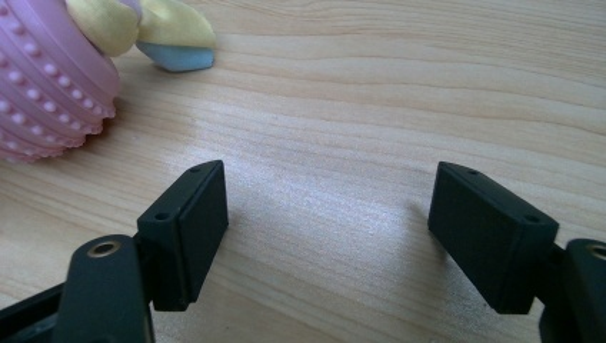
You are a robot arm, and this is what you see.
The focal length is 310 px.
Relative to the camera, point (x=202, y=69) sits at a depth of 13.7 cm.
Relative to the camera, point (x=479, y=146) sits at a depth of 11.7 cm.
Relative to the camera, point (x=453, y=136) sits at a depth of 11.9 cm.
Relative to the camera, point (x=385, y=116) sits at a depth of 12.4 cm.
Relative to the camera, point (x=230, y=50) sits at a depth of 14.3 cm.
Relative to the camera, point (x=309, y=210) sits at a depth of 10.5 cm.
